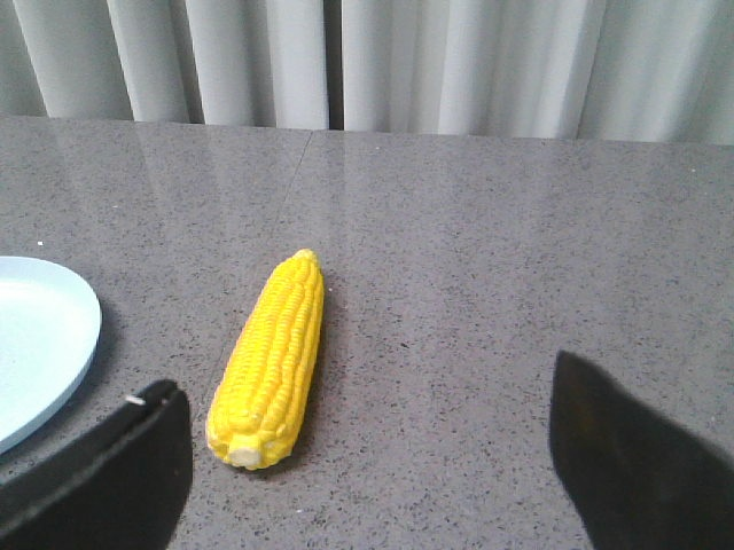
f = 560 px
**With respect to the corn, does a leftward slide of the gripper in the camera image move it toward it or away from it?**
toward it

**From the camera's view, if a tape measure were pulled out from the gripper to reach the corn, which way would it extend, right or left?**
left

